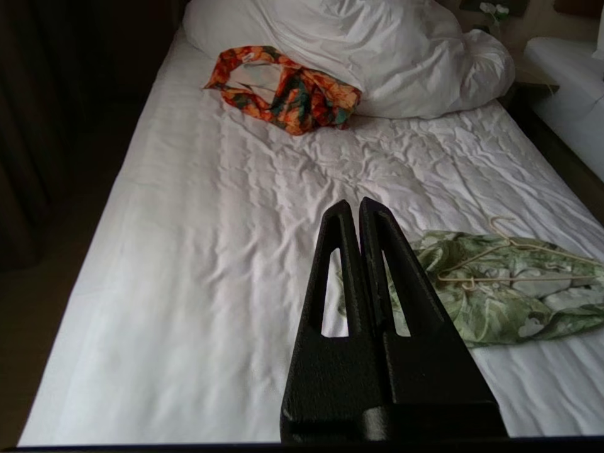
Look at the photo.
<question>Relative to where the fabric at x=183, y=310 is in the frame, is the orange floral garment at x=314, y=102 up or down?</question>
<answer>Up.</answer>
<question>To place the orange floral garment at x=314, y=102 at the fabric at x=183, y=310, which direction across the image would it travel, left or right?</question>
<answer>Left.</answer>
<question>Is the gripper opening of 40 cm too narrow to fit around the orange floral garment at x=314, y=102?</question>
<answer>Nope.</answer>
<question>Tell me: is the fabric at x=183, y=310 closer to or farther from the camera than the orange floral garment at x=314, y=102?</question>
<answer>Closer.</answer>
